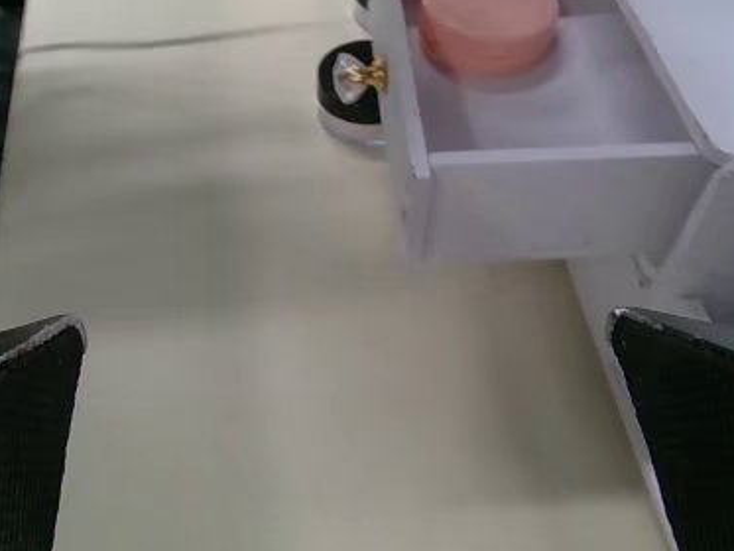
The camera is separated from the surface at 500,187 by 23.3cm.
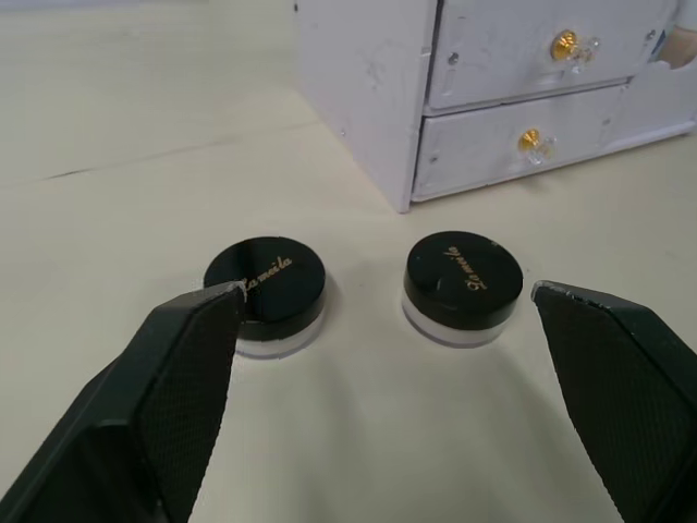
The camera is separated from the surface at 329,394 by 17.5cm.
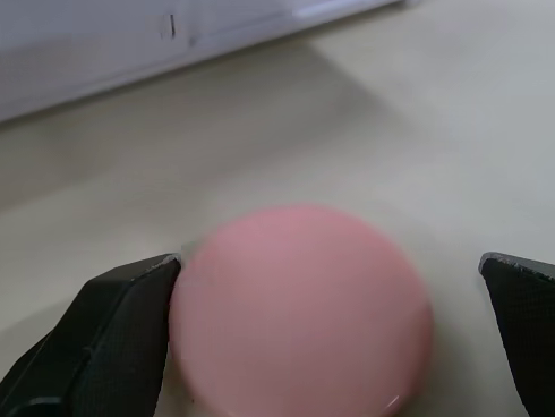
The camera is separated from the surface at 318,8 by 18.7cm.
